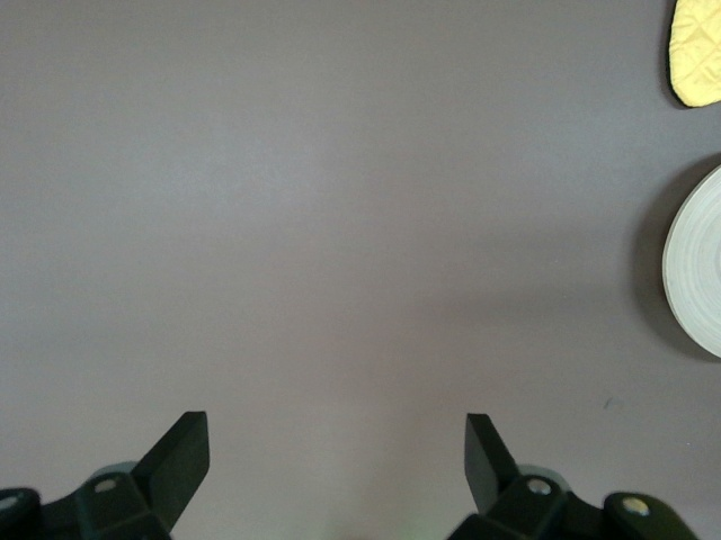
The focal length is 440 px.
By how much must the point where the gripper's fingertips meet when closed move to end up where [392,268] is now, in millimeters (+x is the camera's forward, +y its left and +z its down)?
(456, -51, -72)

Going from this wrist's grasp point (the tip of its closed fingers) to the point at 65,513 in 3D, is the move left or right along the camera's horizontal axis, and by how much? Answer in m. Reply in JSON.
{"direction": "left", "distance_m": 0.060}

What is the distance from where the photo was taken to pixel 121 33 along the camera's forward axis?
586mm

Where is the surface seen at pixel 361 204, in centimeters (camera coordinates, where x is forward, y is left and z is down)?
(60.7, 0.4, -9.8)

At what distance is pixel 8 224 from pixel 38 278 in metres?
0.088

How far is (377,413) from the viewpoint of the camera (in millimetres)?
660

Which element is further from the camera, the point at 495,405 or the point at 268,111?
the point at 495,405

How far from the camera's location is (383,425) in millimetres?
663

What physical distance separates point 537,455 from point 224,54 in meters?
0.735

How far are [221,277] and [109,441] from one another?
0.331 metres

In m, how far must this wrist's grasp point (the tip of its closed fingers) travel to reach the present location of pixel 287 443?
0.559

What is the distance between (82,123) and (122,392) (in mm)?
401

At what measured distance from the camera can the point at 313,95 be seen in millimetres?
587

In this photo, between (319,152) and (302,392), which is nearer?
(319,152)

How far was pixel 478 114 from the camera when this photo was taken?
583mm

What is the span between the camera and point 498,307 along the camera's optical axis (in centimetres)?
62.6

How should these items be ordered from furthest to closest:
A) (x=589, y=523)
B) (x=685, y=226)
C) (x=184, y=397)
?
(x=184, y=397) → (x=685, y=226) → (x=589, y=523)

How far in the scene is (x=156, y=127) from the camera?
1.983ft

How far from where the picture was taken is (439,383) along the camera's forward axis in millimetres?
648

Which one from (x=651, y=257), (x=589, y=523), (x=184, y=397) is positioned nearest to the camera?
(x=589, y=523)

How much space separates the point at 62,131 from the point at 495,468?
722 mm

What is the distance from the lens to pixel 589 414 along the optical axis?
64.8 cm

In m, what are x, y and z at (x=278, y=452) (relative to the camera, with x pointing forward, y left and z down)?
(0.678, 0.133, 0.278)

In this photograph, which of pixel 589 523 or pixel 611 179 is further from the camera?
pixel 611 179

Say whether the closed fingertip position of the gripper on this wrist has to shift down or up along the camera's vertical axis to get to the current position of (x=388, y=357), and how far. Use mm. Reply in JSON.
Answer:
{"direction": "down", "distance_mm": 59}

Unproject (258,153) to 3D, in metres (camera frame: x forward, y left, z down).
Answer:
(0.603, 0.146, -0.168)

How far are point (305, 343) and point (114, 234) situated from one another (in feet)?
1.053
